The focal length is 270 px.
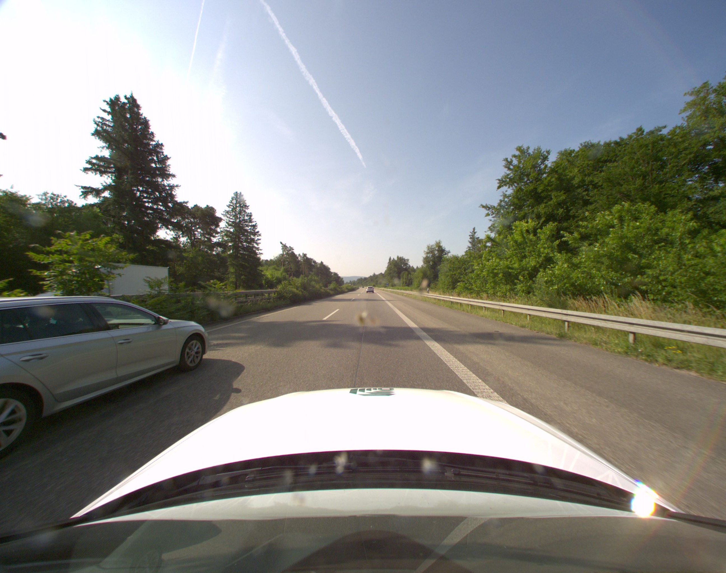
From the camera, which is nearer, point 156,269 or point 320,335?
point 320,335

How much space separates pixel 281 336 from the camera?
840 cm

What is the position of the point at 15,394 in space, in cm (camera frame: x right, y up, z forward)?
(-332, -102, 255)

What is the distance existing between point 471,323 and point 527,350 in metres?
4.43

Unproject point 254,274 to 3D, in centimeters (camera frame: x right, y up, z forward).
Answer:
(-3164, 293, 7553)

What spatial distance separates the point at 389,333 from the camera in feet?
28.5

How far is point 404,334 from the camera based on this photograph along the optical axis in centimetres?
840

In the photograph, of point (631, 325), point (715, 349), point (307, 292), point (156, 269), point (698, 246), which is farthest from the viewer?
point (307, 292)

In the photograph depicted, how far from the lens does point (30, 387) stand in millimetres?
2691

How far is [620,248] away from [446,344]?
31.8 feet

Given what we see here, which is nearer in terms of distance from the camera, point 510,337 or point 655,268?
point 510,337

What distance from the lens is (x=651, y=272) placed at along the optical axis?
851 centimetres

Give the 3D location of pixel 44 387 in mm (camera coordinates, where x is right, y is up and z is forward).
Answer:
(-3318, -1038, 2781)

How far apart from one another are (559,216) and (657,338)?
2244 cm

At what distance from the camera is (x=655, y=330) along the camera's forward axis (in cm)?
556

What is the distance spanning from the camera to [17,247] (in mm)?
25807

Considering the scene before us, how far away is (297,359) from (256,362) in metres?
0.81

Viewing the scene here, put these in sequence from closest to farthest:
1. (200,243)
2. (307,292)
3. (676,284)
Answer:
1. (676,284)
2. (307,292)
3. (200,243)

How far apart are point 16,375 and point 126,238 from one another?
46.2m

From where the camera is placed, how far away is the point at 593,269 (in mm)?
12017

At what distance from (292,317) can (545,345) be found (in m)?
10.7

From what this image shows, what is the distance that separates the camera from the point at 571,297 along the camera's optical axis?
11.5 meters

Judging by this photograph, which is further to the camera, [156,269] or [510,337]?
[156,269]
